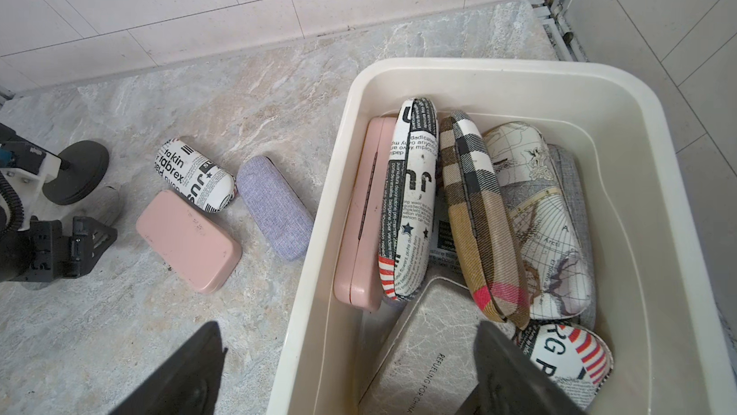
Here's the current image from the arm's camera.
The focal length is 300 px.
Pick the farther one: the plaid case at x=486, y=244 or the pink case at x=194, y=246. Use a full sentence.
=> Between the plaid case at x=486, y=244 and the pink case at x=194, y=246, the greater distance from the camera belongs to the pink case.
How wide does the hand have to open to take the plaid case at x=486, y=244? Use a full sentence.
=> The physical width of the plaid case at x=486, y=244 comes out to 3.8 cm.
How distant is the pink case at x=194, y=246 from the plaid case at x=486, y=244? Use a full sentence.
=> Between the plaid case at x=486, y=244 and the pink case at x=194, y=246, the distance is 36.0 cm.
